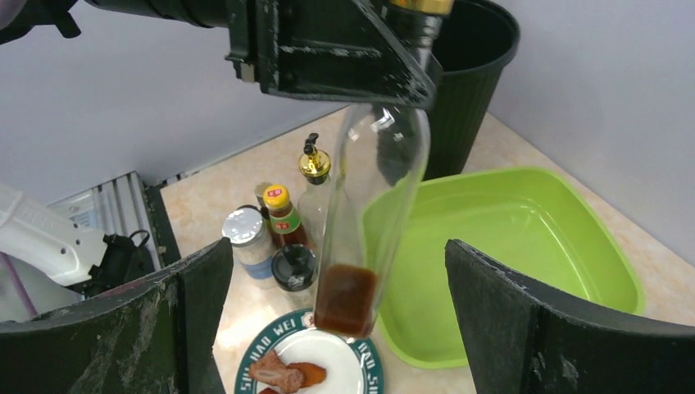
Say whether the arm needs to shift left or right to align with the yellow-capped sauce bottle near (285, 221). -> Left.
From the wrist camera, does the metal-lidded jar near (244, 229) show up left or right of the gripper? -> Left.
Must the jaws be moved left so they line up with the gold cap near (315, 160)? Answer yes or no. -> Yes.
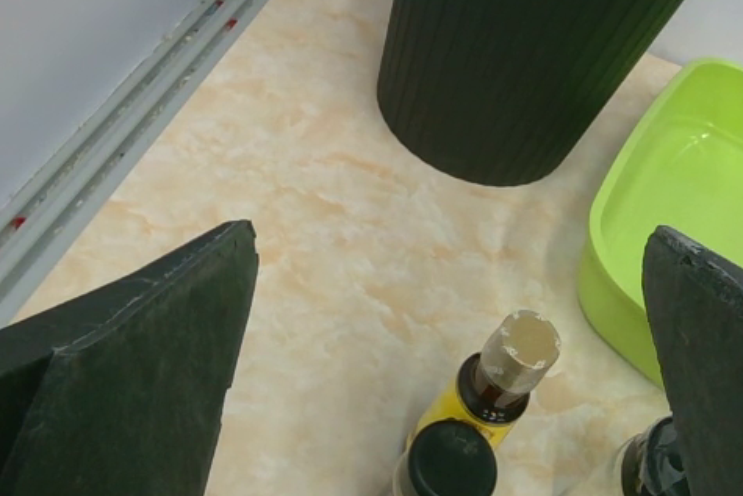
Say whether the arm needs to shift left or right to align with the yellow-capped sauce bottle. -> Right.
